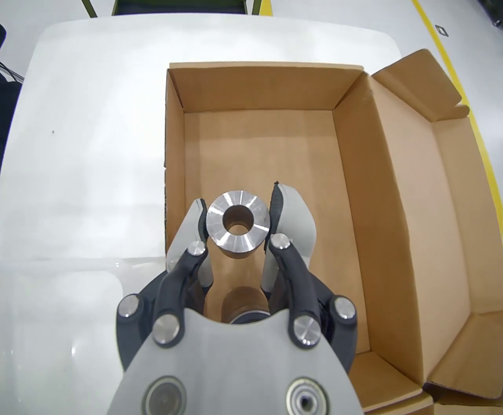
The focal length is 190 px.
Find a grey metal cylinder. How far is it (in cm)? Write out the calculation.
Location: (233, 208)
Edge pixels: (215, 199), (260, 244)
Size in the image = √((260 − 215)² + (244 − 199)²) = 64 px
Actual size ≈ 3.7 cm
Distance from the camera = focal length × actual size / size in the image = 190 × 3.7 / 64 = 11.0 cm
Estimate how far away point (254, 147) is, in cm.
23.6
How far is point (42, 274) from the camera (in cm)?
19.3
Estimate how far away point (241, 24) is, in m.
0.28
